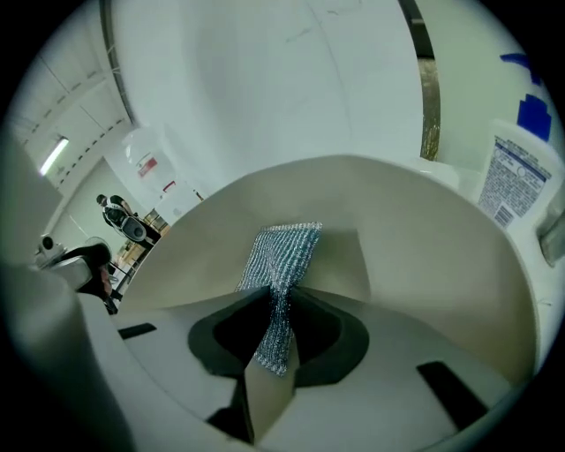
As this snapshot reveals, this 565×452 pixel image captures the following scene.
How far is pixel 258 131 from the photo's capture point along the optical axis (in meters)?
0.26

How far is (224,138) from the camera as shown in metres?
0.35

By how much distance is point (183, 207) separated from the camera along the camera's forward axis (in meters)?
0.86

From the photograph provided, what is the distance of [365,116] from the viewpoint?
12.9 cm

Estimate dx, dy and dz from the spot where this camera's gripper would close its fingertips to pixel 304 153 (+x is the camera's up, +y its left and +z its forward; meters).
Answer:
(0.188, -0.049, 0.128)

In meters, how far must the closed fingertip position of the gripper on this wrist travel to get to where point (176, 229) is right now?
0.15

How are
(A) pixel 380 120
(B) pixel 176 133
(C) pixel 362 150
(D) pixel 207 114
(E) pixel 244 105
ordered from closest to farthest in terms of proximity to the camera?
(A) pixel 380 120 < (C) pixel 362 150 < (E) pixel 244 105 < (D) pixel 207 114 < (B) pixel 176 133

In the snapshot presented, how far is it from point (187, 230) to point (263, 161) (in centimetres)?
25.4

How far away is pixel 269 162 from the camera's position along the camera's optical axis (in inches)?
12.40

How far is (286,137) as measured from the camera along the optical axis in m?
0.23

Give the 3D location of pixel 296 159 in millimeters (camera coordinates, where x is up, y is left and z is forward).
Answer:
(134, -29, 258)

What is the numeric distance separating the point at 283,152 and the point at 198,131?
424mm

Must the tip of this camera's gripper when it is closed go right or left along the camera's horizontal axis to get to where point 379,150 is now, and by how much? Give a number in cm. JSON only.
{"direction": "right", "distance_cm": 14.5}

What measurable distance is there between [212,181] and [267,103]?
662 millimetres

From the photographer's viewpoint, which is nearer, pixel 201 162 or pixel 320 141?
pixel 320 141

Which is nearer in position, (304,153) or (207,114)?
(304,153)

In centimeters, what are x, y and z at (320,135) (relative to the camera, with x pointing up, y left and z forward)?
(14.5, -6.4, 19.0)

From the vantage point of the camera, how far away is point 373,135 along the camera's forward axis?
0.460ft

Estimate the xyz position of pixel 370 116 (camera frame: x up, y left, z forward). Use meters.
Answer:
(0.140, -0.114, 0.125)

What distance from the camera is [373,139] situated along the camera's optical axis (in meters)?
0.14

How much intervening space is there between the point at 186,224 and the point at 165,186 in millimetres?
977

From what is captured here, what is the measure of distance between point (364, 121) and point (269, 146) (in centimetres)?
20.0

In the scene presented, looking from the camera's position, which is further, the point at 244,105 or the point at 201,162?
the point at 201,162

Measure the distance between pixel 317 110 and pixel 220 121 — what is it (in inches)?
11.54

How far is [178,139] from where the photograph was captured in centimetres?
59.1

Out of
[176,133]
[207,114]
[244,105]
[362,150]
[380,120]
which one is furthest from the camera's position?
[176,133]
